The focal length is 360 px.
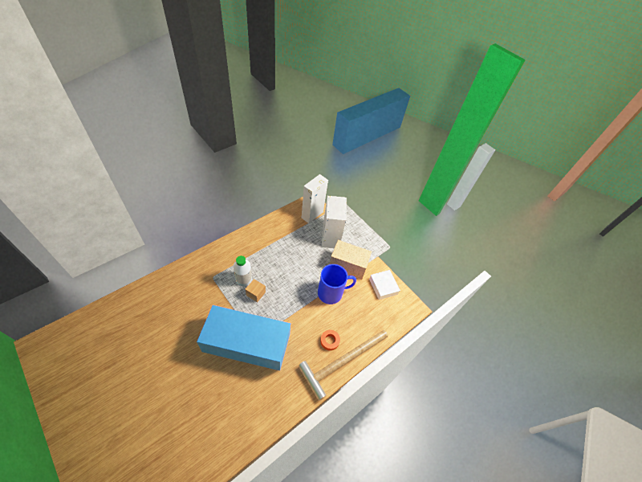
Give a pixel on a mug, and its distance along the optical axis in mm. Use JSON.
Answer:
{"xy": [333, 279], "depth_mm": 1203}

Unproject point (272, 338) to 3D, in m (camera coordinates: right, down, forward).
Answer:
(-0.136, 0.273, 1.007)

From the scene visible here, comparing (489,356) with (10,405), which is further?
(489,356)

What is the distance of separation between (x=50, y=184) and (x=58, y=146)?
19.7 centimetres

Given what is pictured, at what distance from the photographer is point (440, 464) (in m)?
1.684

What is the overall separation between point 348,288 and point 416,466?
107.2cm

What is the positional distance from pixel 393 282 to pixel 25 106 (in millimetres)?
1503

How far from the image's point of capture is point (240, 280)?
1.153 meters

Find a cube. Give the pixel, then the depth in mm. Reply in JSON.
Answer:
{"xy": [255, 290], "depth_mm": 1128}

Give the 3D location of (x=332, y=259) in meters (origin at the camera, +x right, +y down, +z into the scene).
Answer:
(0.039, 0.063, 1.205)

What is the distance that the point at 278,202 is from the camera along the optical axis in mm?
2540

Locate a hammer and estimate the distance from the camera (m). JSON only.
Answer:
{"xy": [337, 364], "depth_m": 1.040}

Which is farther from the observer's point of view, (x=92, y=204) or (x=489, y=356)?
(x=489, y=356)

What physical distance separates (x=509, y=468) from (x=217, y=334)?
1595mm

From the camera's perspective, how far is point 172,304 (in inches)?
44.26

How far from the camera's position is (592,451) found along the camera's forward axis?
1.354 meters

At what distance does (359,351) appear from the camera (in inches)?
42.11

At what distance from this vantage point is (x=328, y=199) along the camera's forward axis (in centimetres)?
121.8

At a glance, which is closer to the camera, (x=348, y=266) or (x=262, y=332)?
(x=262, y=332)

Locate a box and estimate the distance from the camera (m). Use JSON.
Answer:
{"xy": [351, 259], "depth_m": 1.192}

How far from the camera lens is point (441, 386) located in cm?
189.5
